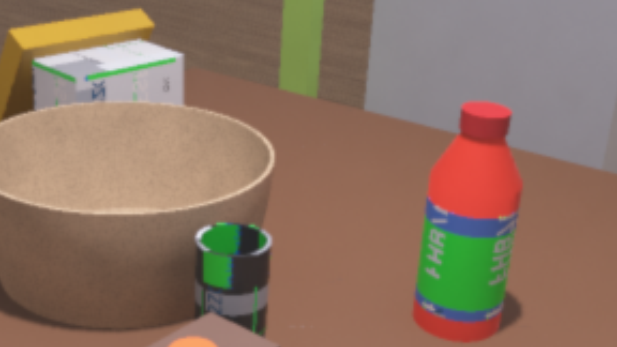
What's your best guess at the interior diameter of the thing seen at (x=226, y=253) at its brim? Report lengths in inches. 1.5
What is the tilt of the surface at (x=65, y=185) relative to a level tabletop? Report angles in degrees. 77
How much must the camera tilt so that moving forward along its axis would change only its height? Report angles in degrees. 67
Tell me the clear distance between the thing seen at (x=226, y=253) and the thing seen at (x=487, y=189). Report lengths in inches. 4.1
